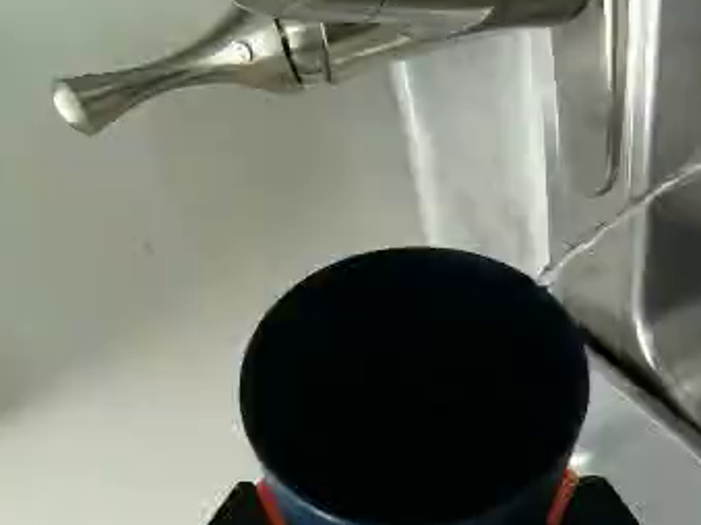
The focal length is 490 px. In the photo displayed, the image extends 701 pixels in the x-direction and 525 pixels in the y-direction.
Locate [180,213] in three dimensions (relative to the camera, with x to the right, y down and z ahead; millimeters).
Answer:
(-121, -31, 397)

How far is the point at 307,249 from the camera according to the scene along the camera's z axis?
16.88 inches

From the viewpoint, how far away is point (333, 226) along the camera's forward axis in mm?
428

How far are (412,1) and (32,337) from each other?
352 millimetres

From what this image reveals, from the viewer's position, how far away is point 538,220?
0.424 metres

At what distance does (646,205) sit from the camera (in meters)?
0.306

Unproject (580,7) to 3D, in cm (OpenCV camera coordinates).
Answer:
(12.5, -13.6, 28.9)

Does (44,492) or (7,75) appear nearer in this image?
(7,75)

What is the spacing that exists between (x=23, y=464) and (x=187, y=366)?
158 mm

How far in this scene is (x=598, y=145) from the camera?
1.060 ft

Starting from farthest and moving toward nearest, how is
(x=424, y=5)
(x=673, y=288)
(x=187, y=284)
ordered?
(x=187, y=284) → (x=673, y=288) → (x=424, y=5)

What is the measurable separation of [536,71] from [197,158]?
0.246 metres

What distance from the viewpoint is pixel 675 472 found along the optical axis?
32.7 cm

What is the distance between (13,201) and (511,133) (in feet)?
1.149

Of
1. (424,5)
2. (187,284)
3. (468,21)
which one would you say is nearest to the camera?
(424,5)

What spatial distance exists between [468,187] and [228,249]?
7.71 inches

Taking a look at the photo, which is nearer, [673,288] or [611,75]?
[611,75]

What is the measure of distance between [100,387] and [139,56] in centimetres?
24.6

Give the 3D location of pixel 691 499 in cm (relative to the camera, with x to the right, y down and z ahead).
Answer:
(25.6, 17.4, 31.6)

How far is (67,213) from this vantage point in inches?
14.92

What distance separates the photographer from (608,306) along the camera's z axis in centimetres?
36.2

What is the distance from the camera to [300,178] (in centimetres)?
41.0

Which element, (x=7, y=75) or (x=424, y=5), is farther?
(x=7, y=75)
